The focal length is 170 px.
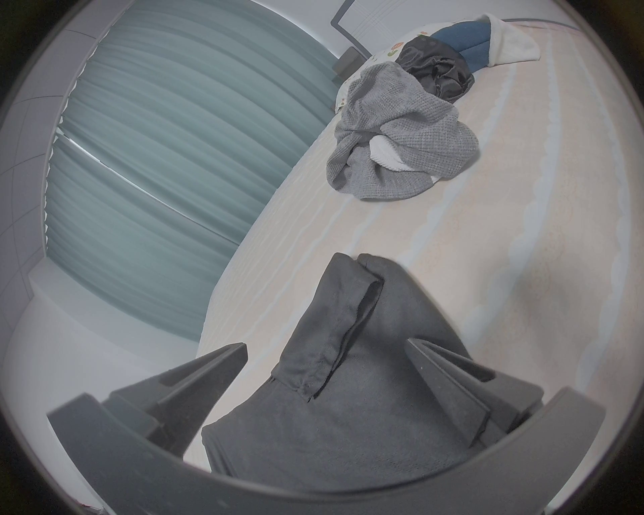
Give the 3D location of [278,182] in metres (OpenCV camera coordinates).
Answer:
(-0.334, -0.579, 1.259)

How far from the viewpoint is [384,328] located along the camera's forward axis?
0.121 meters

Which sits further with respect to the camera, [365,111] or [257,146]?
[257,146]

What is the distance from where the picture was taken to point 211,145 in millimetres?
973

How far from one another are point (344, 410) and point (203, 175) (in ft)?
4.912

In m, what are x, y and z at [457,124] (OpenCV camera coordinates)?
(0.130, -0.127, 0.112)

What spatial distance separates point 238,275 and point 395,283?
2.152 ft

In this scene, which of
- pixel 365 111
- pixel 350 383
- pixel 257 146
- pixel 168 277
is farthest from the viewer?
pixel 168 277

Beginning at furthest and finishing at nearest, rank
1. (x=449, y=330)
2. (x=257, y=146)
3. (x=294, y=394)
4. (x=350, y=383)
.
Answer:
(x=257, y=146) > (x=294, y=394) > (x=350, y=383) > (x=449, y=330)

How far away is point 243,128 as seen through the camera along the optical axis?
981 millimetres

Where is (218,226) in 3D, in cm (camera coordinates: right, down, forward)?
(-85.0, -25.9, 129.0)

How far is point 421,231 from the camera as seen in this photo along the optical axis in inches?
5.57

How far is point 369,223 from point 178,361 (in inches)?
102.71

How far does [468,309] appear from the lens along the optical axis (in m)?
0.088

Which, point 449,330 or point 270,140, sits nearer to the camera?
point 449,330

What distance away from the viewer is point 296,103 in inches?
38.82

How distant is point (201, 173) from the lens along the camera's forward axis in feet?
3.446

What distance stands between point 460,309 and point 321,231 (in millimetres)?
225

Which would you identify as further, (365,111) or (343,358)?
(365,111)

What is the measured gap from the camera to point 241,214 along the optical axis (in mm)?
1302

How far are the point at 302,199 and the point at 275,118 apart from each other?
104.0 cm

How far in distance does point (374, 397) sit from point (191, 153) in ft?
5.091

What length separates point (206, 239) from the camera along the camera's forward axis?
1312 millimetres
